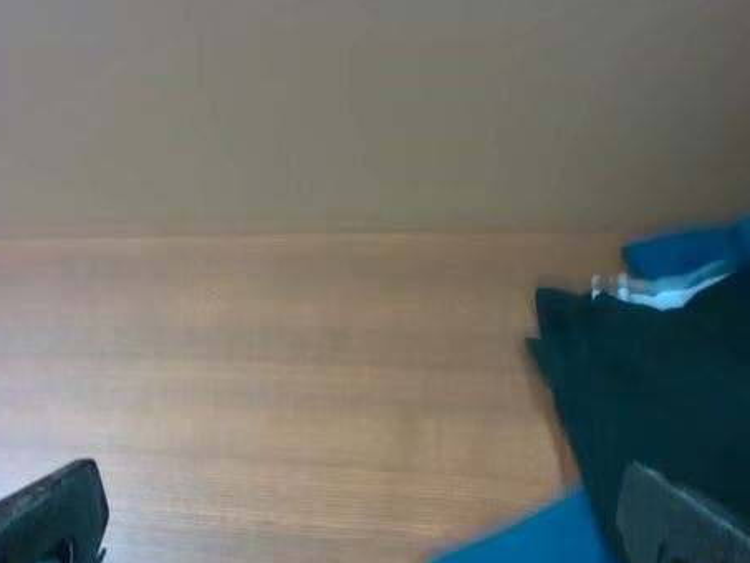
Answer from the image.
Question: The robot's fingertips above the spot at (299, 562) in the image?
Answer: Yes.

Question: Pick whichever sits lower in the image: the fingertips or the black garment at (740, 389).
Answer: The fingertips.

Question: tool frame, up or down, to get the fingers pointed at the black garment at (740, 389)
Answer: Down.

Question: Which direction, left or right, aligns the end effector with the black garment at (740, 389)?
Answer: Right.

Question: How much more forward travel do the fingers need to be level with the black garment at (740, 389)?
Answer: 9.0 inches.

